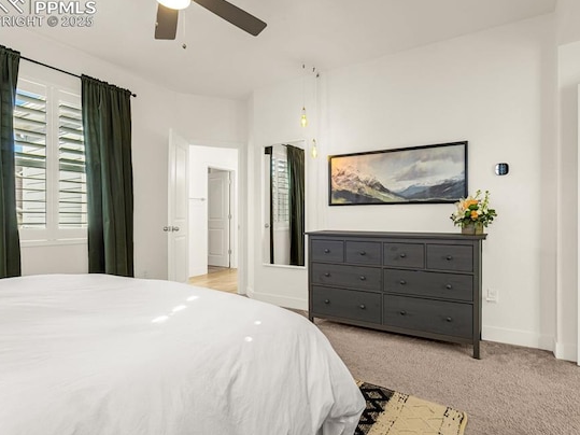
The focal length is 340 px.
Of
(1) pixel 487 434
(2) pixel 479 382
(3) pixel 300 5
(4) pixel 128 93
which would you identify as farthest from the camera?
(4) pixel 128 93

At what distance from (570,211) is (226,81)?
3.76 metres

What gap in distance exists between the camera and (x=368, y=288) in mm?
3063

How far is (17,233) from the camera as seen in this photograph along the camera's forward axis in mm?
2940

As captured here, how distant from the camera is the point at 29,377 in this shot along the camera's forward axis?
0.84 metres

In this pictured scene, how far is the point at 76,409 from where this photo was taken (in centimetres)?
76

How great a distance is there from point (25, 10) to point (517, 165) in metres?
4.26

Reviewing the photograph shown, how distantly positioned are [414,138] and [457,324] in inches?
70.1

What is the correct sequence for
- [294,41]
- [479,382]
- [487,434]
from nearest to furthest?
1. [487,434]
2. [479,382]
3. [294,41]

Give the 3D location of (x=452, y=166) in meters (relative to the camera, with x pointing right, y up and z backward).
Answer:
(1.52, 0.48, -3.11)

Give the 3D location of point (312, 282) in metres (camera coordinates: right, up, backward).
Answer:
(0.23, -0.65, -3.39)

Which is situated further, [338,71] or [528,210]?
[338,71]

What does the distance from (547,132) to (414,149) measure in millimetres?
1071

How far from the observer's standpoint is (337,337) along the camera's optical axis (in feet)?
10.1

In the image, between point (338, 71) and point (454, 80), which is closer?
point (454, 80)

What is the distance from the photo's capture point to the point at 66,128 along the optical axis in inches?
133

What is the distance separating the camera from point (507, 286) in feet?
9.46

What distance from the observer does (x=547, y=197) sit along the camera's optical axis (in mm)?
2723

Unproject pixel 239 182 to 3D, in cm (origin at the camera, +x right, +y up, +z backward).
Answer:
(-70, 49, -481)

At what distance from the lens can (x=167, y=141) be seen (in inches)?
174

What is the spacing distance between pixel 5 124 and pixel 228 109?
100 inches

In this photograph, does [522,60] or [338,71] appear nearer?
[522,60]

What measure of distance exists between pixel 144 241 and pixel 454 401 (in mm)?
3572
